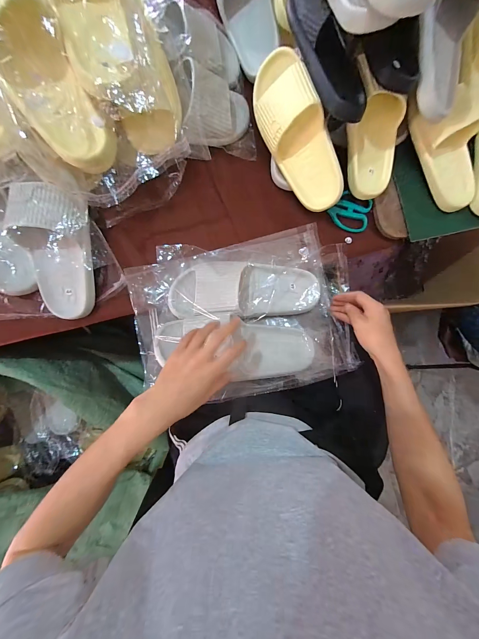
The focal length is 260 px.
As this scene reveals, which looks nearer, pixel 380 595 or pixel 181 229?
pixel 380 595

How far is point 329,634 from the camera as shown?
0.165 meters

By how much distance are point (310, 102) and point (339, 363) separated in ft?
1.470

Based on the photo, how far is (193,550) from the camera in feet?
0.705

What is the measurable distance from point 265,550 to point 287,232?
0.475 m

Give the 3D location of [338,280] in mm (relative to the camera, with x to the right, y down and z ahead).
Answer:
(198, -78, 514)

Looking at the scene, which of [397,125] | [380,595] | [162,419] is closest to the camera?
[380,595]

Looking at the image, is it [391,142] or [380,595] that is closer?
[380,595]

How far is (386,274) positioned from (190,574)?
3.476ft

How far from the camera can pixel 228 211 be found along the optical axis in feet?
1.765

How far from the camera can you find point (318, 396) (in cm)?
48.4

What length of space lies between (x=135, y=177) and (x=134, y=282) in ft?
0.566

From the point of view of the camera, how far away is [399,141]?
525mm

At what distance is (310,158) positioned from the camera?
0.469 metres

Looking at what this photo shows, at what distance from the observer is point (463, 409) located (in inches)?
43.76

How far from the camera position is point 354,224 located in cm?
53.9

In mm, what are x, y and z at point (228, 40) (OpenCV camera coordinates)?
(-23, -563, 518)

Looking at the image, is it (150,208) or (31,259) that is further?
(150,208)

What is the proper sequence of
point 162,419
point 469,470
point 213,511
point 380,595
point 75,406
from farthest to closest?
1. point 469,470
2. point 75,406
3. point 162,419
4. point 213,511
5. point 380,595

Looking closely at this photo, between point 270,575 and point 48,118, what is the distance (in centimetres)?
55.0

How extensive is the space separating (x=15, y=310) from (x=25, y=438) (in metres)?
0.479

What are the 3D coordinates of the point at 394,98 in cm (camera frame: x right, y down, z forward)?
(27.1, -38.7, 44.9)

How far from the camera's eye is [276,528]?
236 millimetres
